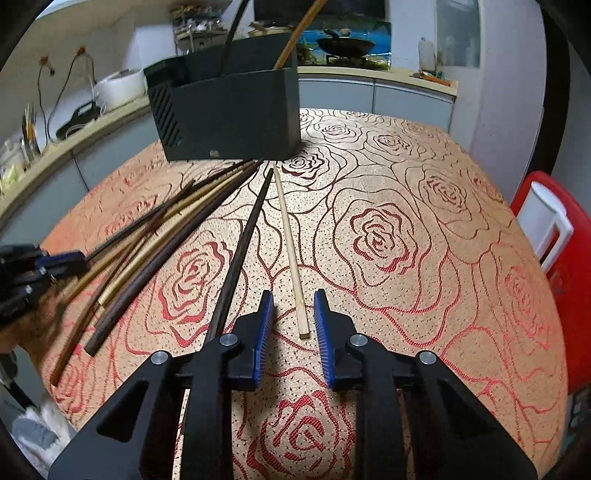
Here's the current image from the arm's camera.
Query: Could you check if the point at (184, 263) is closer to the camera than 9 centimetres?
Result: No
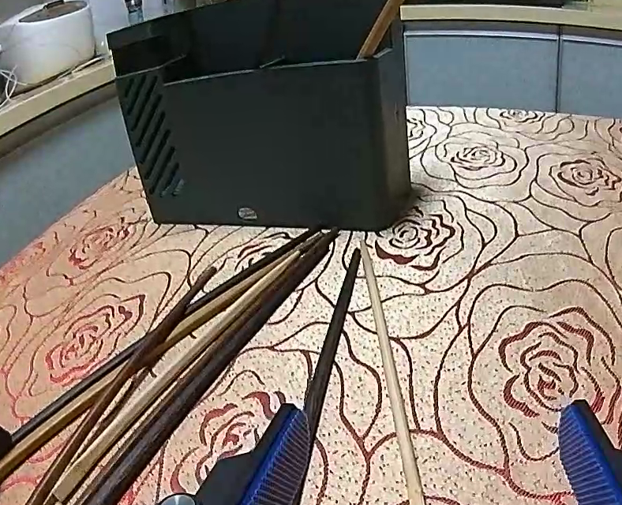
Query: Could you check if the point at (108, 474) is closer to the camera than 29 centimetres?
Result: Yes
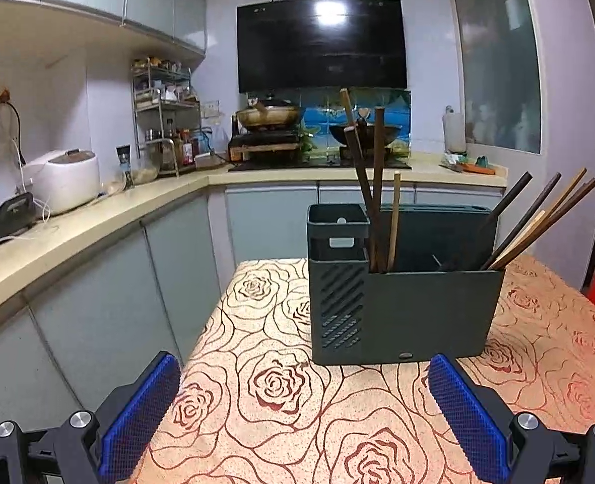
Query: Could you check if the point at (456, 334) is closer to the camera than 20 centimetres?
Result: No
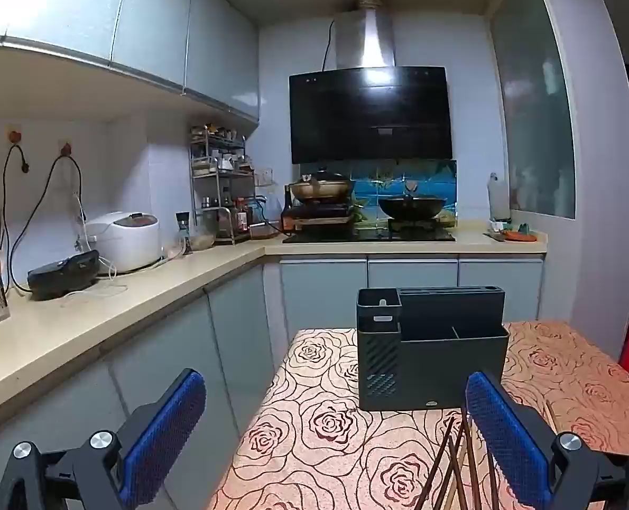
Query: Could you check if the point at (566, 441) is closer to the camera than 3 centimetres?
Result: No
